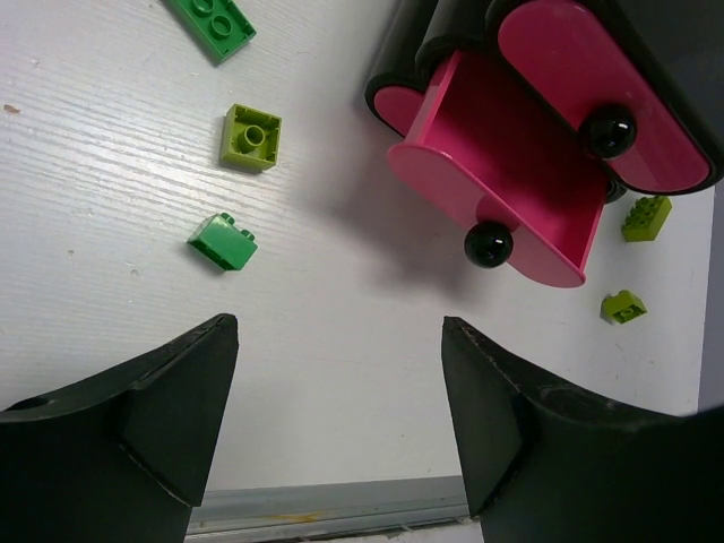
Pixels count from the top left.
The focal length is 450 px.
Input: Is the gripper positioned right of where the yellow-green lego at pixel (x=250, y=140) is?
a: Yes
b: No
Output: a: Yes
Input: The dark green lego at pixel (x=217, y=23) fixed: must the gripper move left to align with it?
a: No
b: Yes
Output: b: Yes
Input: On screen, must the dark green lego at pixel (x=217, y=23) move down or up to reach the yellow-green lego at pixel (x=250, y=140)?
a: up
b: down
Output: b: down
